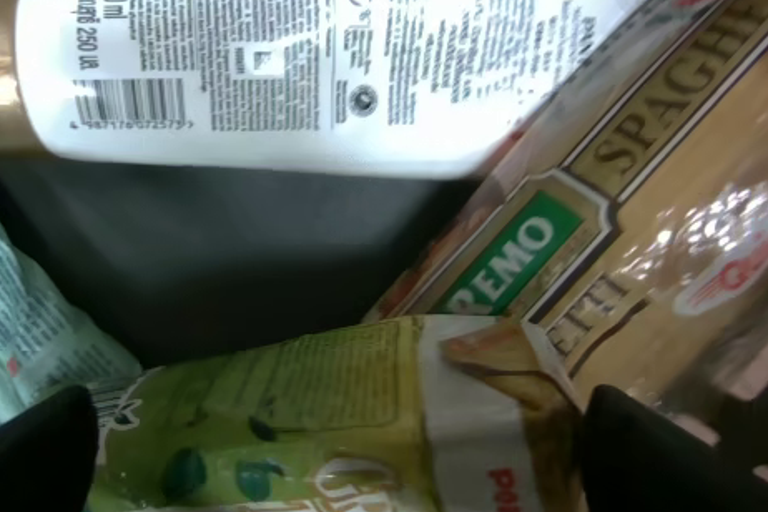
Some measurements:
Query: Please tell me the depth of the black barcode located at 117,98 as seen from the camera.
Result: Roughly 13 cm from the viewpoint.
